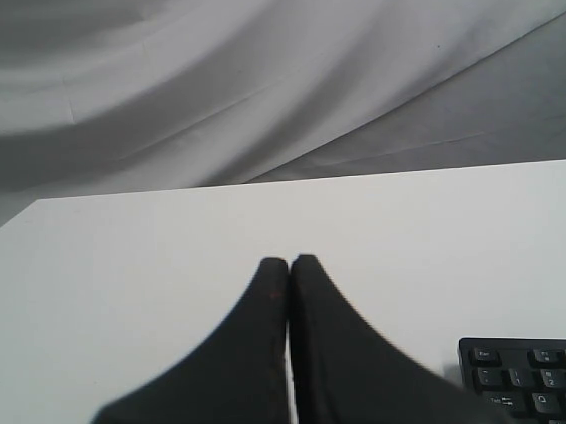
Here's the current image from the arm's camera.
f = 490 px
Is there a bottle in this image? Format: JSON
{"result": false}
Find the depth of point (x=523, y=129). In meters, please. Format: JSON
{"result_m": 1.120}
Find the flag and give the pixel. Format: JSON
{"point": null}
i need the depth for the keyboard
In meters, please. Format: JSON
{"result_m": 0.299}
Distance between point (x=369, y=345) and point (x=28, y=108) please
In meters, please. Format: JSON
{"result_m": 1.207}
